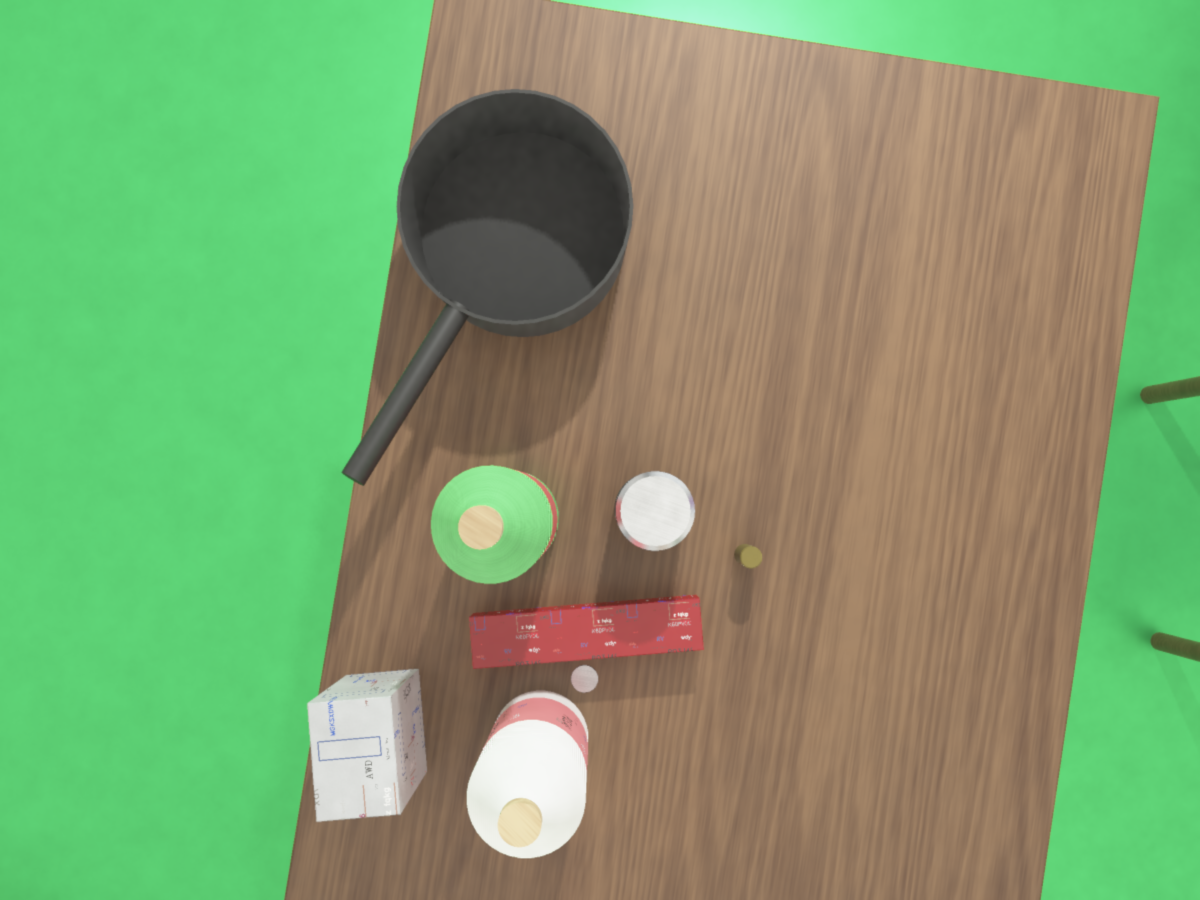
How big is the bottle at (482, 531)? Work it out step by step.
True size ≈ 9.1 cm
Opposite edges: (448, 566), (535, 478)
Size in the image = √((535 - 448)² + (566 - 478)²) = 124 px
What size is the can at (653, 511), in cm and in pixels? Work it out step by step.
True size ≈ 6.6 cm
Opposite edges: (620, 528), (690, 493)
Size in the image = √((690 - 620)² + (528 - 493)²) = 78 px
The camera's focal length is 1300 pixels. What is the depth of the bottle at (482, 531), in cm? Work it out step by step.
Distance = focal length · true size / size in the image = 1300 · 9.1 / 124 = 95.4 cm
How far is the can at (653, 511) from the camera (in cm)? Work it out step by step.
Distance = focal length · true size / size in the image = 1300 · 6.6 / 78 = 110.0 cm
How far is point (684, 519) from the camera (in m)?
1.081
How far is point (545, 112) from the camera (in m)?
1.142
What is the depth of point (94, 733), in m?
1.998
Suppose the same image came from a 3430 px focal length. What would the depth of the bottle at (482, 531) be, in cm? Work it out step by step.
Distance = focal length · true size / size in the image = 3430 · 9.1 / 124 = 251.7 cm
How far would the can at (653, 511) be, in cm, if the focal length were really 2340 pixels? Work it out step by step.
Distance = focal length · true size / size in the image = 2340 · 6.6 / 78 = 198.0 cm
